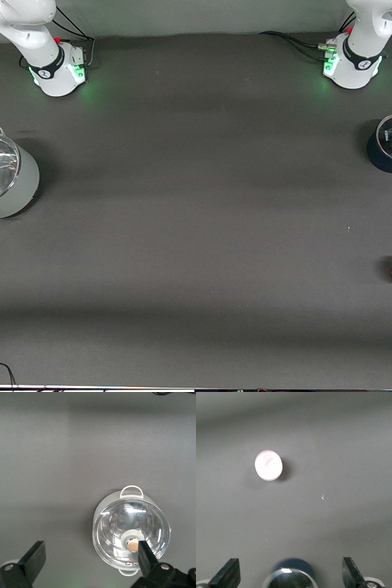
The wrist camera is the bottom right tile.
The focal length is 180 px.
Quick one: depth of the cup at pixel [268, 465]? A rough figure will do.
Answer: Approx. 51 centimeters.
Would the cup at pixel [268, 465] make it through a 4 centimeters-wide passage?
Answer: Nope.
